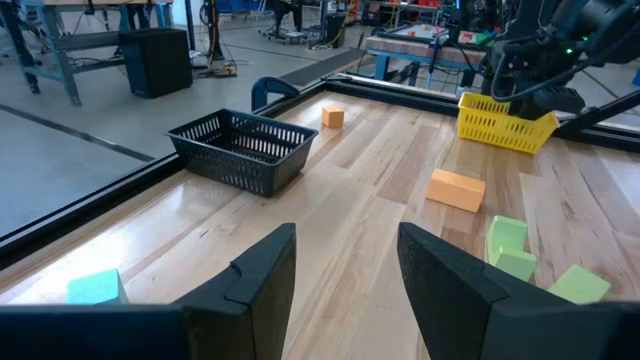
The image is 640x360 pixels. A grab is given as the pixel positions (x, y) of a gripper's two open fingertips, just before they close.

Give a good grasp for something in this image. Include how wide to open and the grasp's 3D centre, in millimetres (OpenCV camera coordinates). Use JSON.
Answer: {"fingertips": [[418, 185], [490, 206]], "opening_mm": 85, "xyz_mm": [160, 16, 395]}

